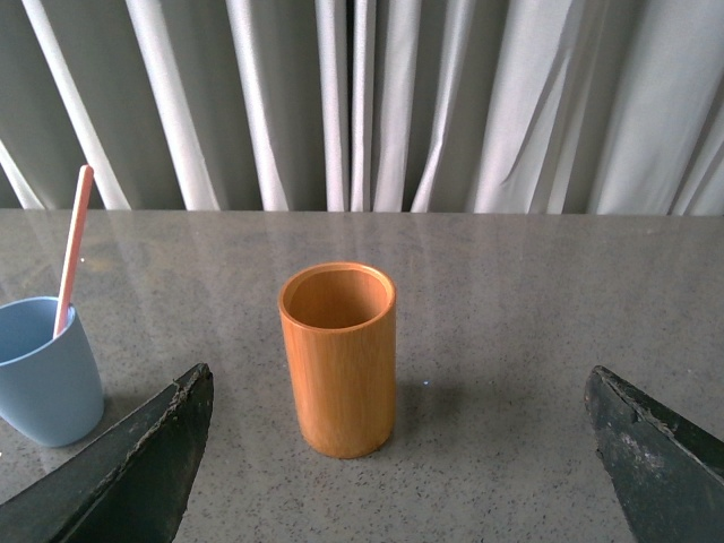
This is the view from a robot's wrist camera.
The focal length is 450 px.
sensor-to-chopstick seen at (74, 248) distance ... 32.7 cm.
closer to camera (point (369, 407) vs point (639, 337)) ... Point (369, 407).
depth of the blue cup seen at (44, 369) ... 30.9 cm.
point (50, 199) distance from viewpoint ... 73.9 cm.
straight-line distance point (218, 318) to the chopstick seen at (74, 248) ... 18.6 cm.
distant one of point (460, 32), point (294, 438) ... Point (460, 32).
